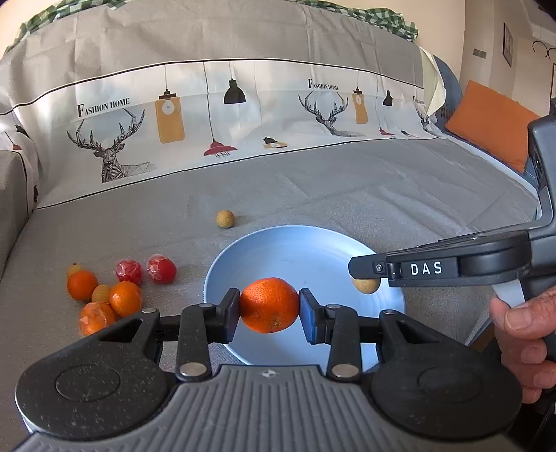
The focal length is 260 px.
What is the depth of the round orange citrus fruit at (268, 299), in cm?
14.2
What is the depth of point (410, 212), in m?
0.410
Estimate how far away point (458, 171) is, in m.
0.618
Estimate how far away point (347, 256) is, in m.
0.302
